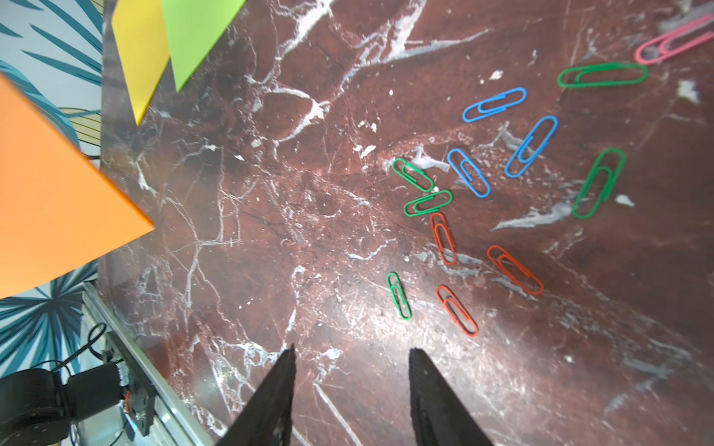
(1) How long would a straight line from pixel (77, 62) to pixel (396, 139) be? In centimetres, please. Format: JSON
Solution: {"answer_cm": 73.5}
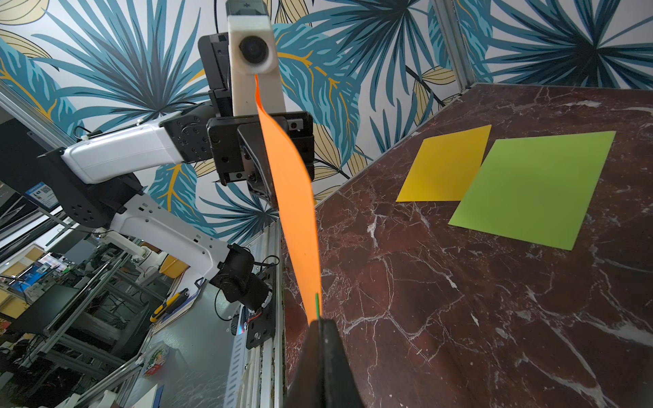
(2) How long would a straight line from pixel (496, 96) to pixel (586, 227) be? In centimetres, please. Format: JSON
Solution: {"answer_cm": 39.7}
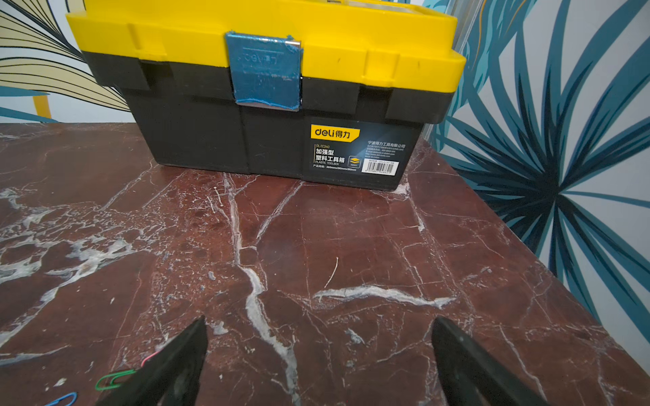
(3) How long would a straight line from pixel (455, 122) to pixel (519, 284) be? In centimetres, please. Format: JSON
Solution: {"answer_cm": 28.5}
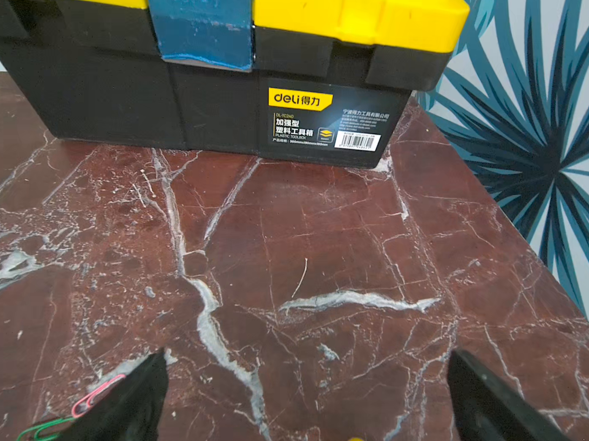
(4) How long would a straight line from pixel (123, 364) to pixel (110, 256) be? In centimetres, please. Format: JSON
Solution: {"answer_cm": 7.9}
